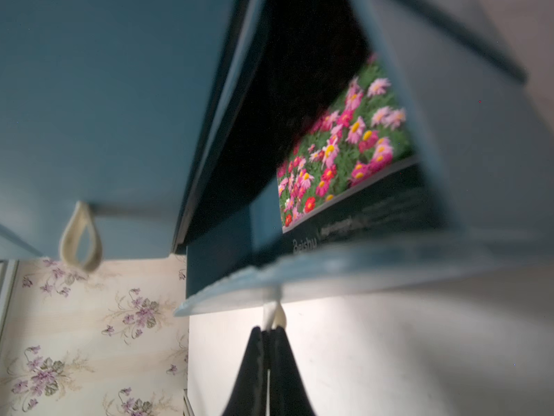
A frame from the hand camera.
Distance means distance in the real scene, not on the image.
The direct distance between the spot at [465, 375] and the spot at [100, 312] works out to 69.3 cm.
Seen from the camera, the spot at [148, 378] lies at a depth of 53.7 cm.
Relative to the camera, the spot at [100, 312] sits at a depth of 53.3 cm.
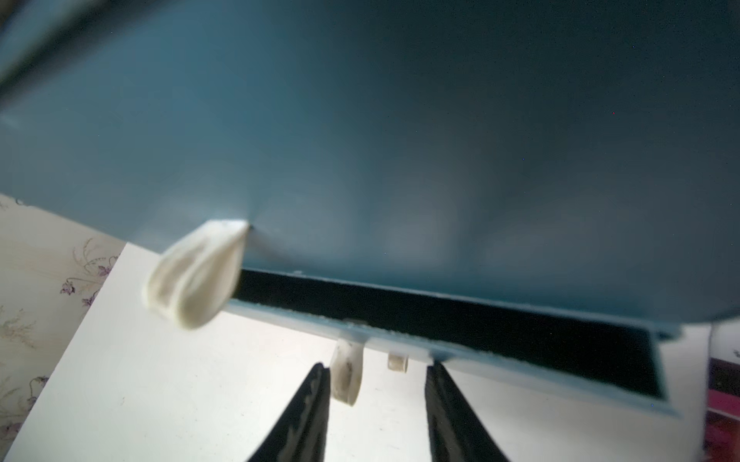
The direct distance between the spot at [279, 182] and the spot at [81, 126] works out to 3.6 cm.
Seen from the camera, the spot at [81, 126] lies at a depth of 4.5 cm.
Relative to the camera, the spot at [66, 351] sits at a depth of 39.5 cm.
